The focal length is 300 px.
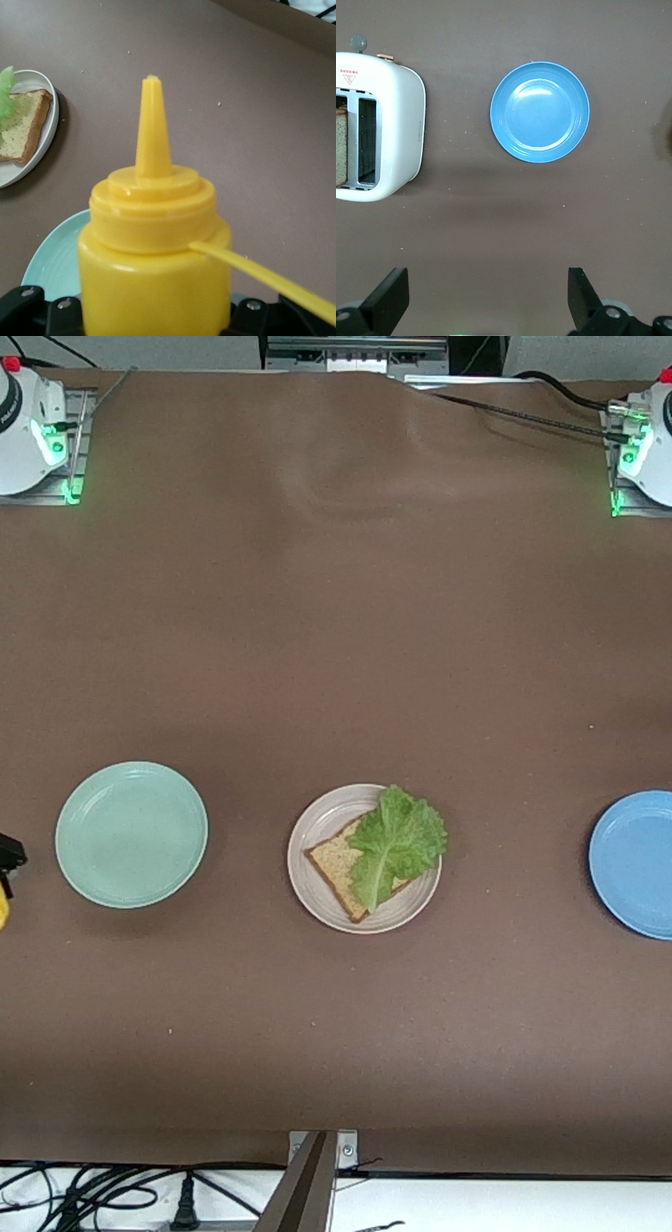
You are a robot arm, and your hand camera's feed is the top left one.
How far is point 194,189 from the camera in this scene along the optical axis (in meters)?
0.090

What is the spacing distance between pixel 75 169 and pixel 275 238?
268 millimetres

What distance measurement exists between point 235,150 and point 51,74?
0.343 m

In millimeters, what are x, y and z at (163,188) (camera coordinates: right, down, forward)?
(-1, 6, 85)

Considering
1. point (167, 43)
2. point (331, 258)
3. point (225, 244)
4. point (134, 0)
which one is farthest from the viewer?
point (134, 0)

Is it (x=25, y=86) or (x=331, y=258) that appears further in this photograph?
(x=25, y=86)

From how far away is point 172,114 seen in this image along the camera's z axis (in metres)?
0.369

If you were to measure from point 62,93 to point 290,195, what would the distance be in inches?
14.41

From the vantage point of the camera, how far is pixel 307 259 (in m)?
0.255

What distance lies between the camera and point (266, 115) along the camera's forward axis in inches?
12.48

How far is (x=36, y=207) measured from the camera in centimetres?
41.0

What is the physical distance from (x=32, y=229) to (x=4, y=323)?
13.19 inches

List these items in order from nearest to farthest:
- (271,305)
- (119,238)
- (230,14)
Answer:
1. (119,238)
2. (271,305)
3. (230,14)

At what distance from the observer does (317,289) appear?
244 millimetres

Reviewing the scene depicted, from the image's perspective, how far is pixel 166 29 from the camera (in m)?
0.423

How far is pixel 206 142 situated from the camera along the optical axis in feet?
1.103

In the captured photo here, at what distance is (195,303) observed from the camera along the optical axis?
0.270 ft

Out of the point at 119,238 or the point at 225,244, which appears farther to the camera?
the point at 225,244

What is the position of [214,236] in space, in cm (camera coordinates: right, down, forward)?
(2.7, 3.9, 16.7)

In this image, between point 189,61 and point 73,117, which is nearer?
point 189,61

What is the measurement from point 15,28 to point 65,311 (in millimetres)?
633

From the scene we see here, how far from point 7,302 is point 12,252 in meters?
0.344

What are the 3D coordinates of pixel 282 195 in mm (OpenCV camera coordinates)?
(112, 27, 282)
